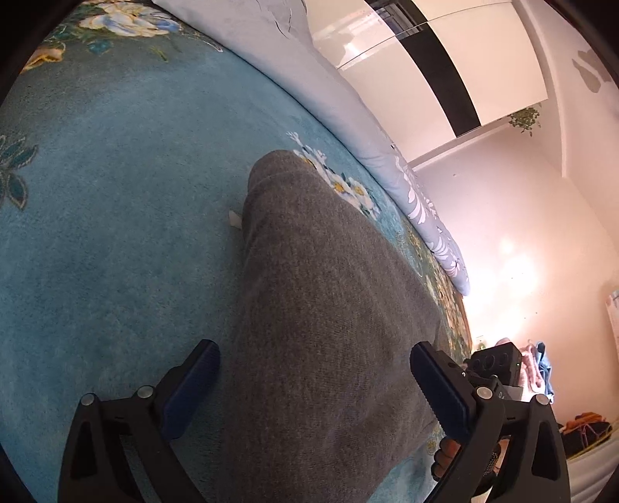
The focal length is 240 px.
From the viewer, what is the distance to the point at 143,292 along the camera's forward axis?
0.302 feet

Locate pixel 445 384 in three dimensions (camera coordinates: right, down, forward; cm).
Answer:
(5.2, 4.3, 7.6)

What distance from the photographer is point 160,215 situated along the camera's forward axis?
11.3 centimetres

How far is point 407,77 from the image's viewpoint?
1175mm

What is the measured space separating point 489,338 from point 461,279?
134.4cm

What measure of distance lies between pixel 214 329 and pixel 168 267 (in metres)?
0.041

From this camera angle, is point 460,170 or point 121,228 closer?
point 121,228

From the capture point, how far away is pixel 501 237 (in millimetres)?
2004

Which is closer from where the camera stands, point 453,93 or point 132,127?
point 132,127

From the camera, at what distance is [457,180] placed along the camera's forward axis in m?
2.663

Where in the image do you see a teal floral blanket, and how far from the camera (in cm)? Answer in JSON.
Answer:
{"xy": [116, 232], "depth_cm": 8.8}

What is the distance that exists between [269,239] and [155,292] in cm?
6.5

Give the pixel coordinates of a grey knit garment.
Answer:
(329, 290)

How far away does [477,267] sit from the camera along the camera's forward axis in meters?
2.117

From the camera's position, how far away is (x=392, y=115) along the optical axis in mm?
1465

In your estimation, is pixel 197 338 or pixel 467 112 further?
pixel 467 112

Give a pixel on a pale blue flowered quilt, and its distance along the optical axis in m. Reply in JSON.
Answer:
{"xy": [348, 108], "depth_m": 0.455}

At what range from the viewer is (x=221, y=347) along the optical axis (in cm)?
11.6

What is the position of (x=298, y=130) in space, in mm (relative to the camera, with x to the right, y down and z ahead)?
(-23, -219, 320)

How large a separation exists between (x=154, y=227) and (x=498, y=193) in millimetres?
3266
